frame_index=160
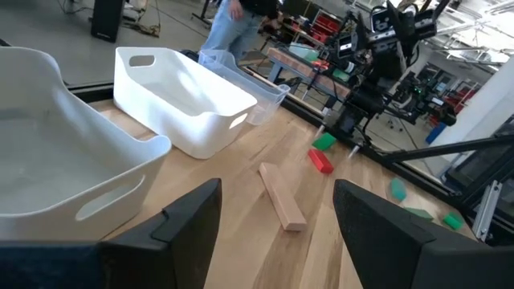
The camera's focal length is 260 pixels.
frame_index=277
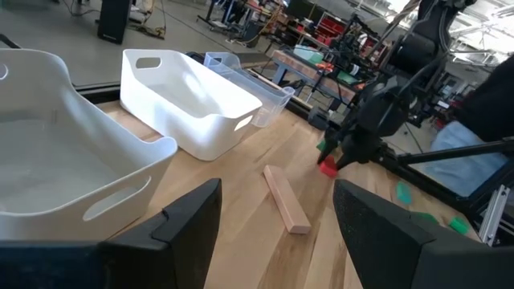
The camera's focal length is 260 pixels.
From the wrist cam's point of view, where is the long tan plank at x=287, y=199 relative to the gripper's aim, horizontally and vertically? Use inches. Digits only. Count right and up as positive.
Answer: (1.1, -5.3)
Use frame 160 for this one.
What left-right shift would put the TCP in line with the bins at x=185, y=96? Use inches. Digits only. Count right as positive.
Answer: -5.8
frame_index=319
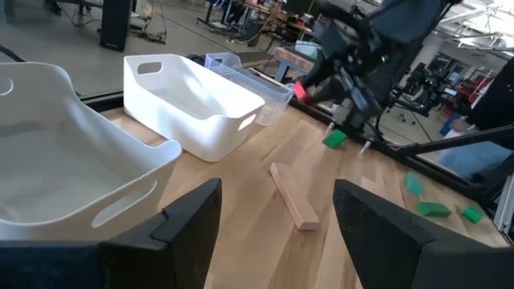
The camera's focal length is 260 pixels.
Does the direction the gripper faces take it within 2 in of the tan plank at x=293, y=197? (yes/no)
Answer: No.
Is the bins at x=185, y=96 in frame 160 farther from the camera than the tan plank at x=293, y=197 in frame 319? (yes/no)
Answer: Yes.
